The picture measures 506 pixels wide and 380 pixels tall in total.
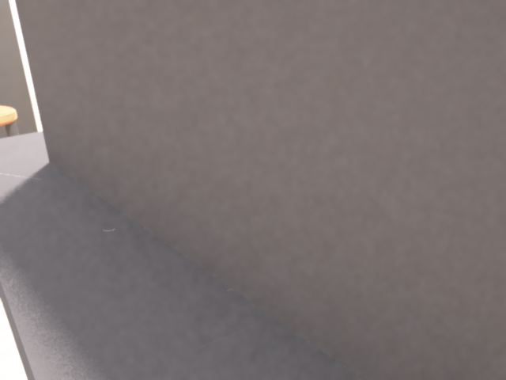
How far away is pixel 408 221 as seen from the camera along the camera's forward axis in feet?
0.457

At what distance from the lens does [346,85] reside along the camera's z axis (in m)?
0.141

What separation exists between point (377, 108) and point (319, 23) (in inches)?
1.28

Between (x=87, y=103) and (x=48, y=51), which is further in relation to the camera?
(x=48, y=51)

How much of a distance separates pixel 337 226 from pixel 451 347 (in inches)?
2.05

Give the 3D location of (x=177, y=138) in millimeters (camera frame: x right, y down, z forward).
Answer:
(-37, -25, 225)

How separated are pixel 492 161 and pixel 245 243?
0.117m

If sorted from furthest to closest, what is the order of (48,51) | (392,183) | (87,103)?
(48,51), (87,103), (392,183)

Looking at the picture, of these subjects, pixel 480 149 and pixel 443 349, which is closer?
pixel 480 149

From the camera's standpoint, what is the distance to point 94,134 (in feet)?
0.986

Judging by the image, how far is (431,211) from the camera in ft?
0.435

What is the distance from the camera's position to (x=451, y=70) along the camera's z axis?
116 millimetres

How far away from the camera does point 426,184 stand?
131 millimetres

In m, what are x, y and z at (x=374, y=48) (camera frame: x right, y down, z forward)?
(0.035, -0.040, 0.131)

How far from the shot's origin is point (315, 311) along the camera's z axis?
185 millimetres

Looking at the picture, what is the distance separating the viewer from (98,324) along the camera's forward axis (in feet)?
0.676

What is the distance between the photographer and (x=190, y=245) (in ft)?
0.813

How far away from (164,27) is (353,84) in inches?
4.10

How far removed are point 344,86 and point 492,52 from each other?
0.145 feet

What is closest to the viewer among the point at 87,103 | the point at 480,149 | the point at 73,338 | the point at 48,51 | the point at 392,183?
the point at 480,149

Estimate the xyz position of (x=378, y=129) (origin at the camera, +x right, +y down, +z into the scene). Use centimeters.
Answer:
(3.8, -1.8, 13.8)

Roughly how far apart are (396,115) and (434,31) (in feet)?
0.081
